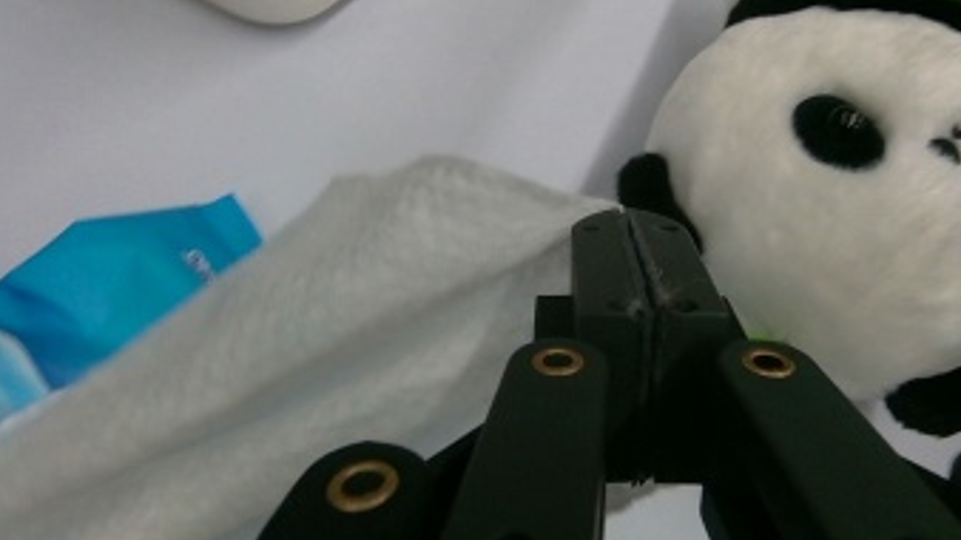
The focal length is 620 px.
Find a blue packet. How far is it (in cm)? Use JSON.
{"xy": [106, 285], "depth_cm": 14.9}
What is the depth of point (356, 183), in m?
0.24
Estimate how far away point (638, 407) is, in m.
0.08
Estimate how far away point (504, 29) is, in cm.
30.2
